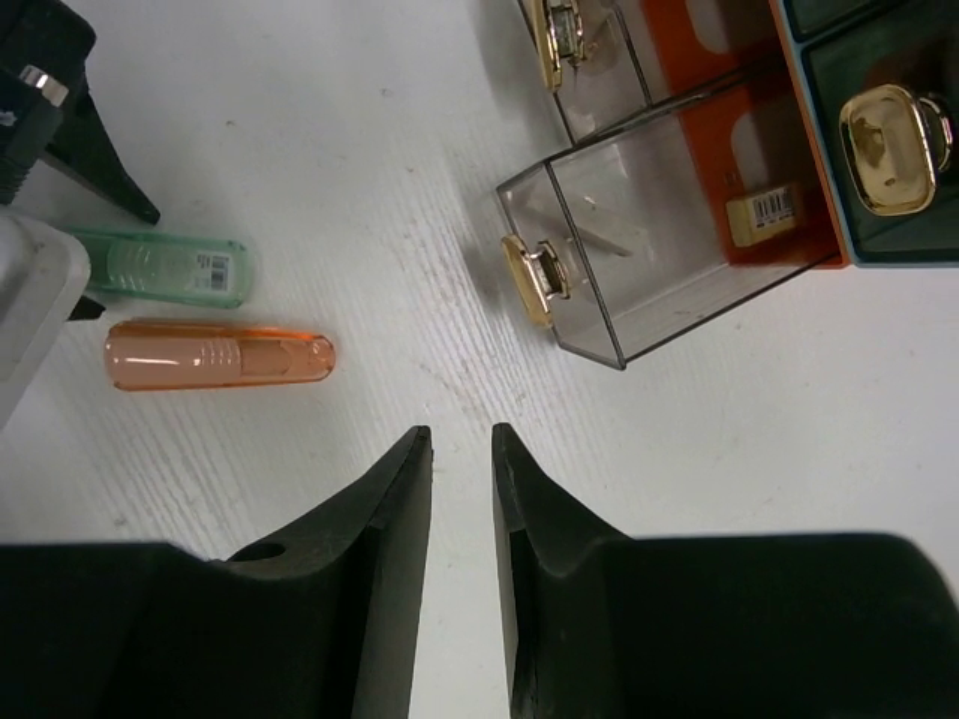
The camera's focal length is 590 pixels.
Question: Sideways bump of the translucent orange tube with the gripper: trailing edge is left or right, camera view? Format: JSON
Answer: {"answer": "right"}

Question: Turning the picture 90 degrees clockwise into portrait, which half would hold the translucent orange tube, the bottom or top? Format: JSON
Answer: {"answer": "top"}

